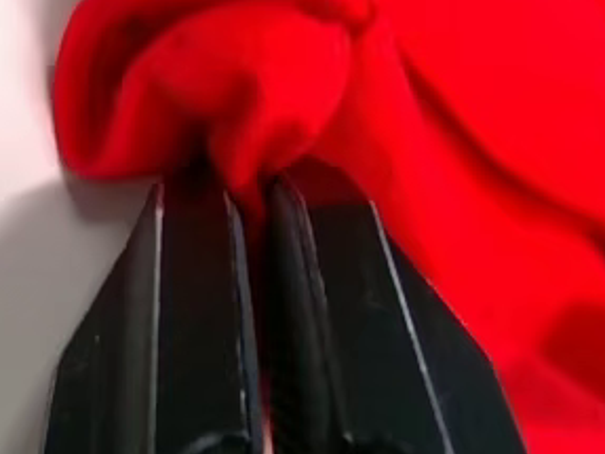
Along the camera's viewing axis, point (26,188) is 8.6 centimetres out.
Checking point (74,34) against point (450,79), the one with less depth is point (74,34).
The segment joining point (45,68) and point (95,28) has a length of 0.7 centimetres.
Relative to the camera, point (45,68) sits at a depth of 8.9 centimetres.
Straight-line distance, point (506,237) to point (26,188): 8.5 centimetres.
